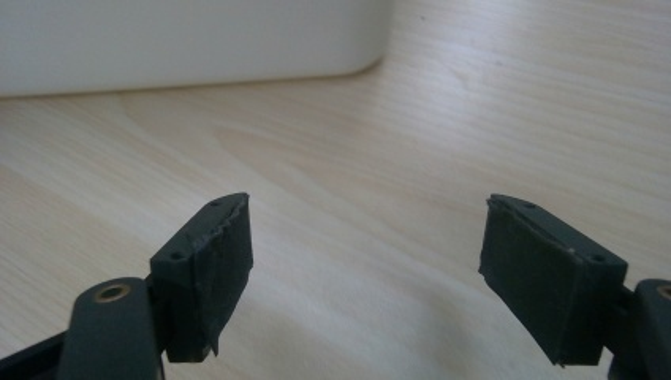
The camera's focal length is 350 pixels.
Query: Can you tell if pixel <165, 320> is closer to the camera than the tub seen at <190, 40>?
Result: Yes
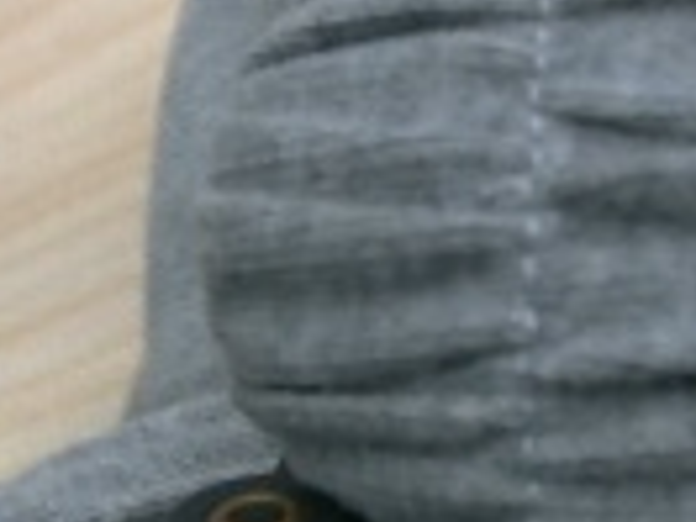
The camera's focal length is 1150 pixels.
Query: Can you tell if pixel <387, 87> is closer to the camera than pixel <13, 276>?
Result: Yes
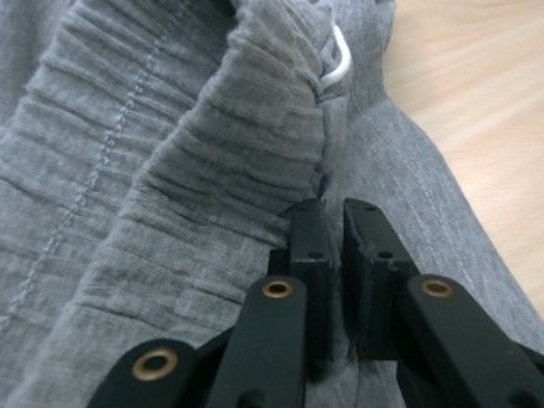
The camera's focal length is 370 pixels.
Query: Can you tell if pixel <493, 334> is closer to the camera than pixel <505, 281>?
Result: Yes
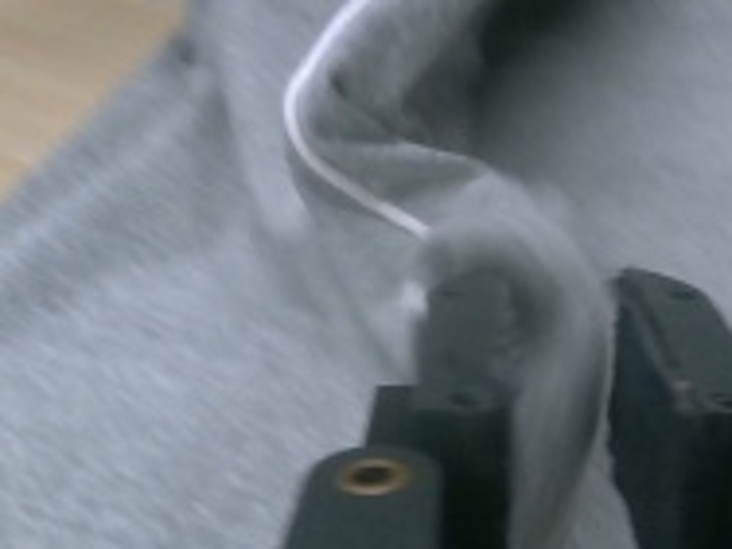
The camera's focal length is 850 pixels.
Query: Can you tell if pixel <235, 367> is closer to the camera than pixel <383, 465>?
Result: No
